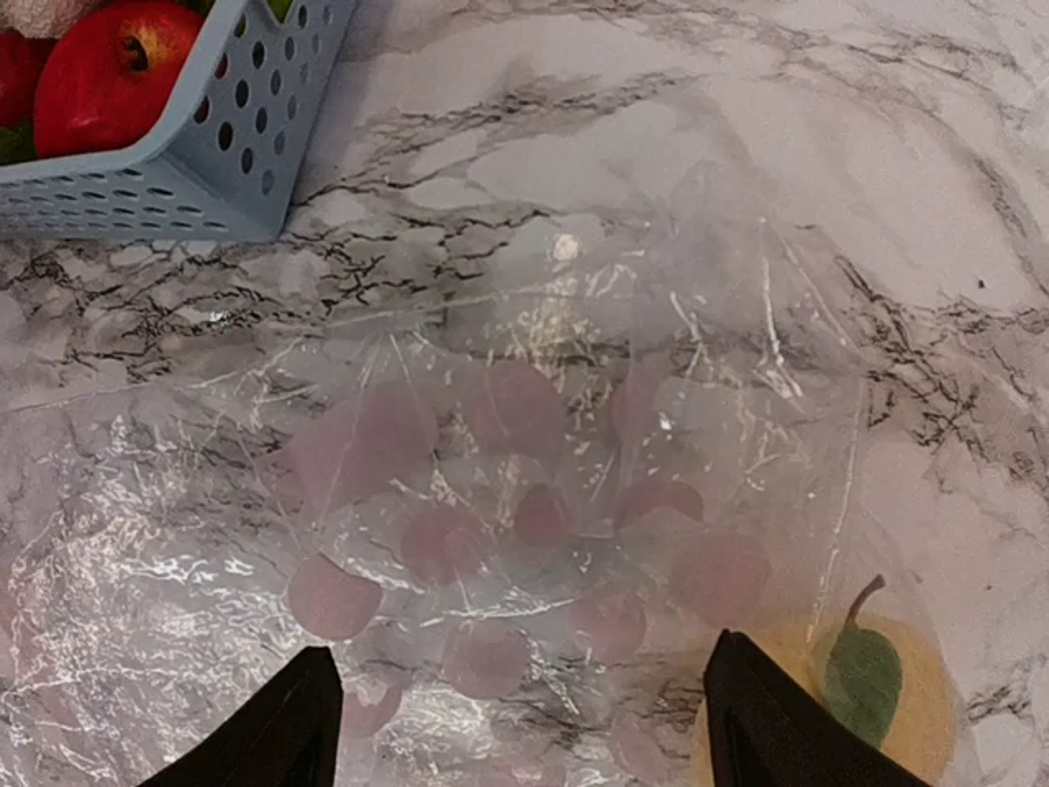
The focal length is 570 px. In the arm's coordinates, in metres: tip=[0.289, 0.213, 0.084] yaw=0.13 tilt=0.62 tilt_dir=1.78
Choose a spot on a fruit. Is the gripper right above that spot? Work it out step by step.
Fruit: pixel (110, 74)
Spot straight below the gripper: (533, 591)
Offset right in the picture: about -0.121 m
Offset up in the picture: about 0.148 m
Picture right, in the arm's axes = (cos(yaw), sin(yaw)) = (cos(0.13), sin(0.13)) = (0.992, 0.130)
Picture up, in the arm's axes = (-sin(yaw), cos(yaw)) = (-0.130, 0.992)
Move = offset right * picture right + offset up * picture up = -0.121 * (0.992, 0.130) + 0.148 * (-0.130, 0.992) = (-0.139, 0.131) m
Target = tip + move = (0.289, 0.213) + (-0.139, 0.131) = (0.150, 0.344) m
Length of the move = sqrt((-0.139)^2 + 0.131^2) = 0.191 m
Lined up (within 0.02 m)? 0.191 >= 0.02, so no
